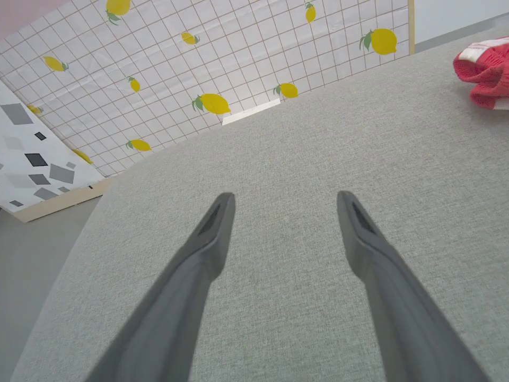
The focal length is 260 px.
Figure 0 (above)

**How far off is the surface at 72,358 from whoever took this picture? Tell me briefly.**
Depth: 24.0 centimetres.

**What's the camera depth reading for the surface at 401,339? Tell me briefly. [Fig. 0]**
About 5.5 centimetres.

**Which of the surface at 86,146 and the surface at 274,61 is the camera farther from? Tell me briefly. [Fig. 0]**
Looks like the surface at 86,146.

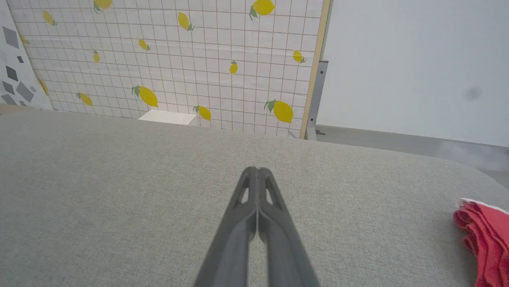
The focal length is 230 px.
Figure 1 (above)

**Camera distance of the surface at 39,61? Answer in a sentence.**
The camera is 102.1 centimetres from the surface at 39,61.

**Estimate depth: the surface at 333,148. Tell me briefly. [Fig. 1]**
43.2 centimetres from the camera.

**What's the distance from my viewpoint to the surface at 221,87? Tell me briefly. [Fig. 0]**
88.0 centimetres from the camera.

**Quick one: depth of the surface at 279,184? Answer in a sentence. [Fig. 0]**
It's about 26.3 centimetres away.

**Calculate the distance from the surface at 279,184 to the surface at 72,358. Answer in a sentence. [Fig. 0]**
The distance is about 24.6 centimetres.

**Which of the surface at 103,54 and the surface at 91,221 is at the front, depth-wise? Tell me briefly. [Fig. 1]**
The surface at 91,221.

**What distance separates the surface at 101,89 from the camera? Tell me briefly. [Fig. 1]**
Looks like 104.4 centimetres.

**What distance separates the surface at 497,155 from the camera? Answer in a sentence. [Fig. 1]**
Its depth is about 108.3 centimetres.

